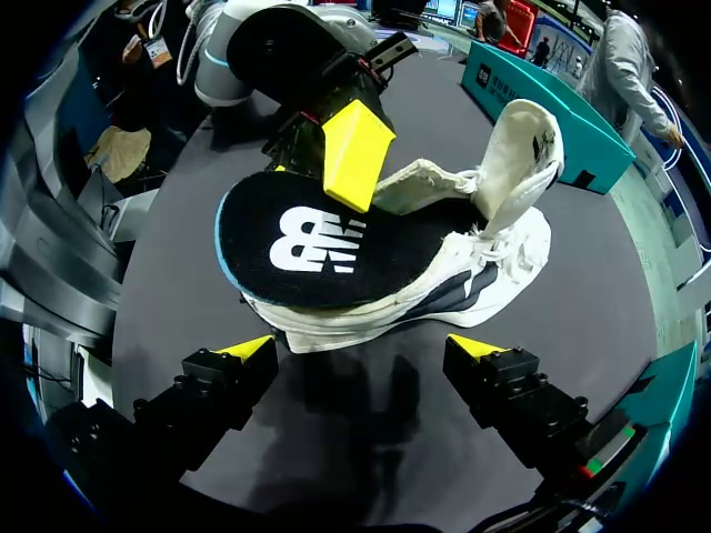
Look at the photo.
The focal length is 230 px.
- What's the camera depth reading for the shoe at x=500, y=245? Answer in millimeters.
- 134 millimetres
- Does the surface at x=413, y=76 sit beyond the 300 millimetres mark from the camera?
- Yes
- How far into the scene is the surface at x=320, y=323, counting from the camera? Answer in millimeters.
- 124 millimetres
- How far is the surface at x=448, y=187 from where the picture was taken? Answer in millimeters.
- 142 millimetres
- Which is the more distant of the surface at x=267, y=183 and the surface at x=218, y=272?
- The surface at x=218, y=272
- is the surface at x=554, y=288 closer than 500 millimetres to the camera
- Yes
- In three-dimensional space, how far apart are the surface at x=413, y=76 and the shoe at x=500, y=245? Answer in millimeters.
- 564 millimetres
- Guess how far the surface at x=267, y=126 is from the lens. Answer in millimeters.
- 336 millimetres
